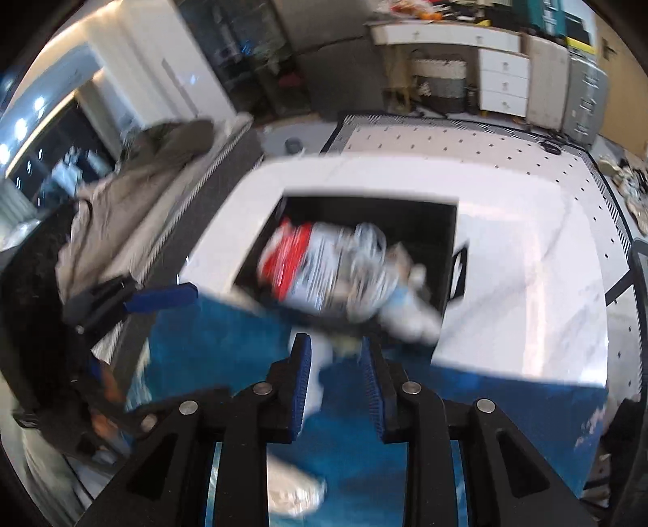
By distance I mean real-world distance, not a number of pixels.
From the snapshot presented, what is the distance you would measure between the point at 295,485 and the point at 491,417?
18.0cm

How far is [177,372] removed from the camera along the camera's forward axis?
238 millimetres

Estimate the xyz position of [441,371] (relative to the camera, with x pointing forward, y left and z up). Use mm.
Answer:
(173, -84, -72)

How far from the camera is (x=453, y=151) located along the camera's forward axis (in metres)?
1.07

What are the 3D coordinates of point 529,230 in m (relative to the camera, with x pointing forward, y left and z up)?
(0.206, -0.214, 0.055)

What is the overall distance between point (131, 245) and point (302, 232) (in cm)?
84.7

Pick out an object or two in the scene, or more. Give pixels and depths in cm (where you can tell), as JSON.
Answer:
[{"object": "white table", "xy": [526, 292], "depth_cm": 18.0}, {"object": "coat", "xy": [133, 178], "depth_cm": 65.1}, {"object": "white coiled cable", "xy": [364, 267]}, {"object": "blue mat", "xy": [227, 336], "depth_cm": 24.2}, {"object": "black box", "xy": [445, 218], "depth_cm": 17.2}]

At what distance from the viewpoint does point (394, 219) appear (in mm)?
201

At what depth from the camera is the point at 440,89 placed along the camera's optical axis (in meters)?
1.15

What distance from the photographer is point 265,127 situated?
1808 millimetres

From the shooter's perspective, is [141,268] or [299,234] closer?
[299,234]

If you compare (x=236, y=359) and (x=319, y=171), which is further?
(x=319, y=171)

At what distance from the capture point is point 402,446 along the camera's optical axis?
153 millimetres

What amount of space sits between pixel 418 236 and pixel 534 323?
0.14 metres

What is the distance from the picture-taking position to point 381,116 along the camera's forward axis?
1420mm

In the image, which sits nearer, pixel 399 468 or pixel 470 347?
pixel 399 468

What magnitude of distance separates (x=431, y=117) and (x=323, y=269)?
65.65 inches

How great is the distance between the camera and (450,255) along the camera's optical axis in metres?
0.15
